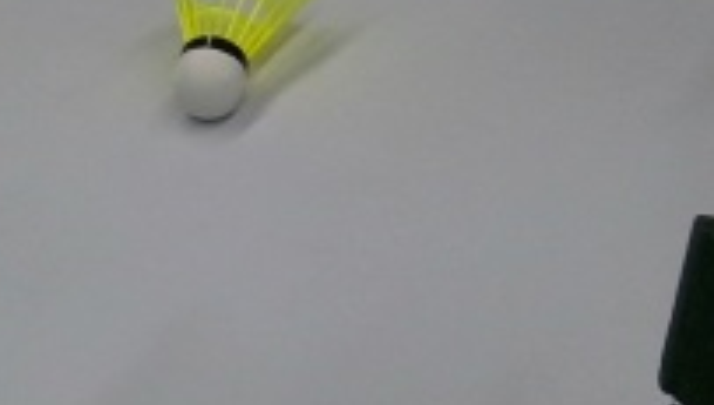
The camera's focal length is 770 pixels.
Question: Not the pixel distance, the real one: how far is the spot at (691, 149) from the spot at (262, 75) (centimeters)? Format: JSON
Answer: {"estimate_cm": 15.6}

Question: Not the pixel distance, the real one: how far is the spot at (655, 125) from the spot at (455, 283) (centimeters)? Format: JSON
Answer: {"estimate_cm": 10.4}

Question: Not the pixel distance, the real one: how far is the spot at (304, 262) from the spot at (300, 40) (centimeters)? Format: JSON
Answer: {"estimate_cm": 13.6}

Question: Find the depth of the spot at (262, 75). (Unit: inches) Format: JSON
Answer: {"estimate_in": 12.3}

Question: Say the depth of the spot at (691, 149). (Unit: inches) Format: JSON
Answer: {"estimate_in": 10.5}

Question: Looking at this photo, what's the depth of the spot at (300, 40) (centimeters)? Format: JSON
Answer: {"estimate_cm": 33.2}

